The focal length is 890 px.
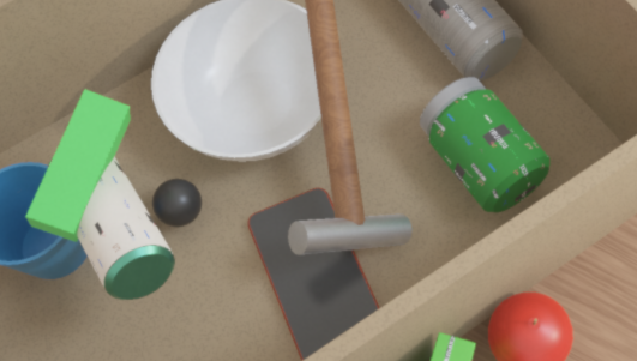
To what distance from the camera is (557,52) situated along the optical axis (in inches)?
31.83

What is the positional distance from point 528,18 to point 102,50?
0.393m

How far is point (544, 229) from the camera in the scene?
615mm

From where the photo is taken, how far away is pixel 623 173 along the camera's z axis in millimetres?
620

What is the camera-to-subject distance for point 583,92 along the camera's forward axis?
806 mm

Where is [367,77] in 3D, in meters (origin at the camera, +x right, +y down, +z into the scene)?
(0.047, -0.099, 0.851)

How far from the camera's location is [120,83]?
0.875 metres

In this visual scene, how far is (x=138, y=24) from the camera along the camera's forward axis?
82.3 cm

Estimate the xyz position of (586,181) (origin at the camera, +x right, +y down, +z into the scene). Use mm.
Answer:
(184, 1, 603)

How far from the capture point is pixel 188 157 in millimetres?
835

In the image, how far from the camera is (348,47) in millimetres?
867

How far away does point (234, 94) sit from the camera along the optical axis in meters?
0.854

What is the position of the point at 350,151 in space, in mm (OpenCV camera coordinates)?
(27, -24, 738)
